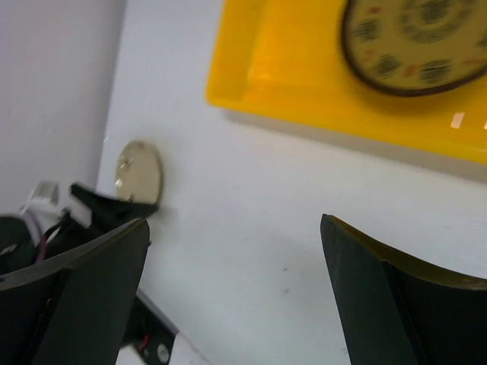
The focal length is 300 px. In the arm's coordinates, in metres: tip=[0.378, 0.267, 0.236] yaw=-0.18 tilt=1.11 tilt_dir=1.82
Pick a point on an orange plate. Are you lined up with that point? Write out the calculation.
Orange plate: pixel (279, 68)
Going straight down, the gripper lands at: (369, 214)
Gap right in the picture ≈ -0.097 m
Gap up in the picture ≈ 0.183 m
Picture right, in the arm's axes = (cos(yaw), sin(yaw)) = (cos(-0.18), sin(-0.18)) = (0.984, -0.179)
Picture up, in the arm's axes = (-sin(yaw), cos(yaw)) = (0.179, 0.984)
Move = gap right × picture right + gap up × picture up = -0.097 × (0.984, -0.179) + 0.183 × (0.179, 0.984) = (-0.063, 0.197) m
Target = tip + move = (0.378, 0.267) + (-0.063, 0.197) = (0.315, 0.464) m
Length of the move = √((-0.063)² + 0.197²) = 0.207 m
Lined up (within 0.02 m)? 0.207 ≥ 0.02, so no
